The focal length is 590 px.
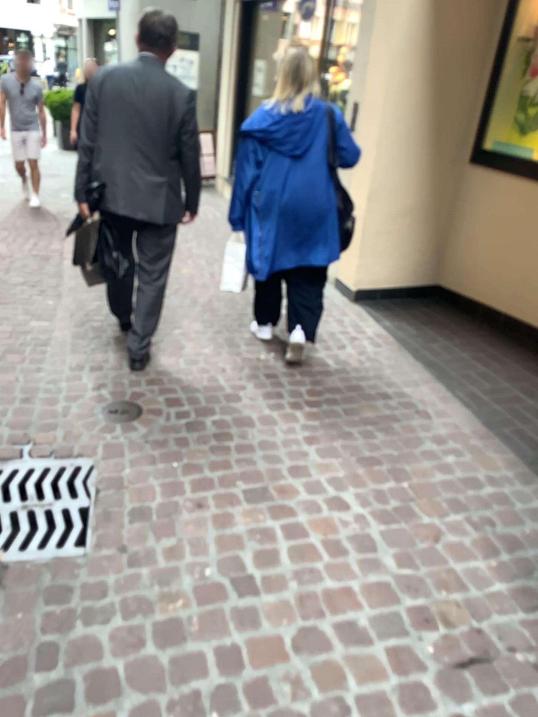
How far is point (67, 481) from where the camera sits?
2176mm

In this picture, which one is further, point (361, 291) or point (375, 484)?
point (361, 291)

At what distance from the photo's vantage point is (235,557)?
6.12 feet

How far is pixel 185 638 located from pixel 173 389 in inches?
57.2

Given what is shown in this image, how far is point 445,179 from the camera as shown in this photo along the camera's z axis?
4227 millimetres

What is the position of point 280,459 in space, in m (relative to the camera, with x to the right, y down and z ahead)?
(0.05, 0.44, 2.40)

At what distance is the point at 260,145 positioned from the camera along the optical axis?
288 centimetres

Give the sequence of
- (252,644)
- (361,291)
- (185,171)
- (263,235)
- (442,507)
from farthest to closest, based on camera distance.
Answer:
(361,291) → (263,235) → (185,171) → (442,507) → (252,644)

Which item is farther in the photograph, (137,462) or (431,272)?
(431,272)

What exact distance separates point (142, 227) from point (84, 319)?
41.0 inches

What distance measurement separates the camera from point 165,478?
87.7 inches

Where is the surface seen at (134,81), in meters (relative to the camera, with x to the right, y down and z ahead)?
(-0.59, -1.19, 2.62)

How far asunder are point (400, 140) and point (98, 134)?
2192 millimetres

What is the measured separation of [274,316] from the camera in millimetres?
3533

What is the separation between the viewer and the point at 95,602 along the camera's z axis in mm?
1664

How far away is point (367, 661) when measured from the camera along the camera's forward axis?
1534 mm

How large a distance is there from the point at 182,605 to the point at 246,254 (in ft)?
6.10

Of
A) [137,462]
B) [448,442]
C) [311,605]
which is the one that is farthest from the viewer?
[448,442]

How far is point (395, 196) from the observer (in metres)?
4.17

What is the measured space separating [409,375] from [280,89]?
5.23ft

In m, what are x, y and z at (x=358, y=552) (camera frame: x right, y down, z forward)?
(0.29, 0.65, 1.91)

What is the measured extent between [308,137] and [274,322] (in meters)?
1.13

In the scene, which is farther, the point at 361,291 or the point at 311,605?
the point at 361,291
